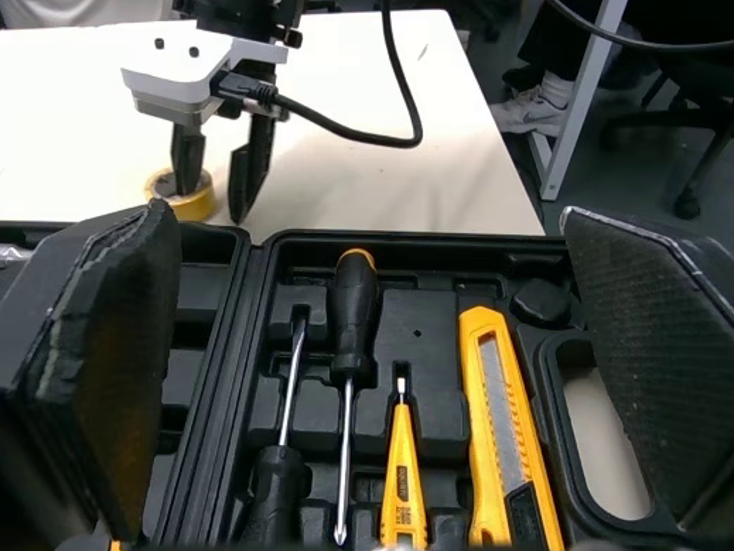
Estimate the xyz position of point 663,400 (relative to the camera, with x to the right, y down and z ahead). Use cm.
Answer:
(3.9, 1.6, 7.4)

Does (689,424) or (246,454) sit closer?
(689,424)

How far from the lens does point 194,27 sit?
11.32 inches

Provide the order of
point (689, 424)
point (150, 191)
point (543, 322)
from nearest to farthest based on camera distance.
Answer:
point (689, 424)
point (543, 322)
point (150, 191)

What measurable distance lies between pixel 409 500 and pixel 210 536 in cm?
7.6

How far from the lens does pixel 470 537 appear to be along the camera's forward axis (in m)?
0.207

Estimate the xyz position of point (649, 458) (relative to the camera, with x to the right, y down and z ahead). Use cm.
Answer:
(3.9, 2.5, 7.8)

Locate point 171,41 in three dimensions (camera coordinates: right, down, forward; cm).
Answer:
(-10.1, -12.2, 28.0)

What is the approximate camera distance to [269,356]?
0.267m

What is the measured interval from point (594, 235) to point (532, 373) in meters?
0.173

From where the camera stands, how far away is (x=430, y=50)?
0.629m

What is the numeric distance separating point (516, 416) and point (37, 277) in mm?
211

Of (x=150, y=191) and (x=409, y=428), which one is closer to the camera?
(x=409, y=428)

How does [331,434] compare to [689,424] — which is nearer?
[689,424]

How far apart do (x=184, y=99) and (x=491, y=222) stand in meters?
0.221

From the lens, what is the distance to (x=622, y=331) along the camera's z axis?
83 mm

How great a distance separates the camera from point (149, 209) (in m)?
0.086

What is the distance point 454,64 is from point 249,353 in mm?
456

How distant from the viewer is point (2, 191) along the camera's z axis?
41.9 centimetres

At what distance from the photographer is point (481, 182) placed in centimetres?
43.1

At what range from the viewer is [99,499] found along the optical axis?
64 mm

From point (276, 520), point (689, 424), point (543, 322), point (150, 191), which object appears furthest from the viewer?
point (150, 191)

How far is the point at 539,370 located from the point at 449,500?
0.070m
